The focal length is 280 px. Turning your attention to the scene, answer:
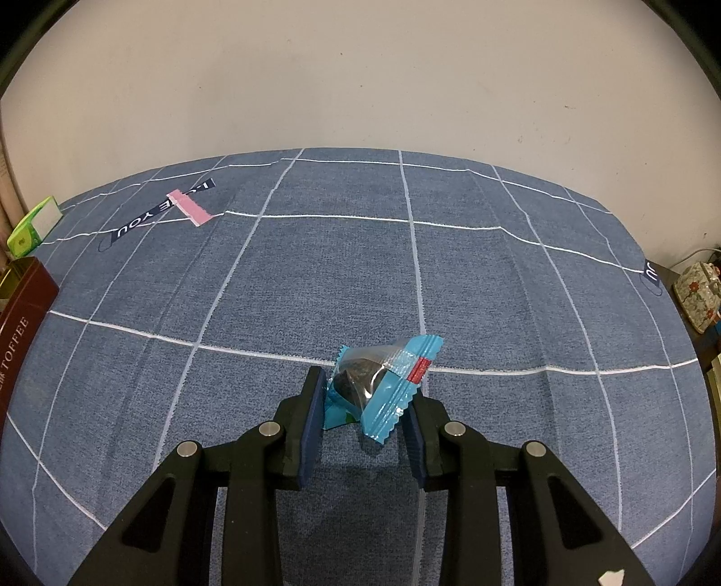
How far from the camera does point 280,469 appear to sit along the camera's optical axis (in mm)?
64

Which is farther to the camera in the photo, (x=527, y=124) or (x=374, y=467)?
(x=527, y=124)

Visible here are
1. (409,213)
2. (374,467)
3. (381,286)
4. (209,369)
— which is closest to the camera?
(374,467)

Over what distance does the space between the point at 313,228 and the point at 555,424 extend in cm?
20.7

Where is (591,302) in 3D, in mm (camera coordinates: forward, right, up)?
(165, 186, 3)

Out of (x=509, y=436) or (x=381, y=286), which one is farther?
(x=381, y=286)

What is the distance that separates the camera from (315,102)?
27.8 cm

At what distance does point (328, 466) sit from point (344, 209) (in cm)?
18.9

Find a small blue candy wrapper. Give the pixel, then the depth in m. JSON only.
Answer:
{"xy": [383, 383], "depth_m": 0.094}

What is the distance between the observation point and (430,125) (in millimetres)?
289

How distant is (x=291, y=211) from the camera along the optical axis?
0.220 metres

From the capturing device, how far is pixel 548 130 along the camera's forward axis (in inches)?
10.01

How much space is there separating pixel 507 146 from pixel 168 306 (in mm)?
411

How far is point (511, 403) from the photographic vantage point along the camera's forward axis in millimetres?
120

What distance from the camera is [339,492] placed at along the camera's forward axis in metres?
0.096

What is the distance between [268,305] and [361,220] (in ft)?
0.335

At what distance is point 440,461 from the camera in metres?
0.066

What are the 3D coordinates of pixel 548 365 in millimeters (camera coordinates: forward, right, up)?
(133, 111, -34)
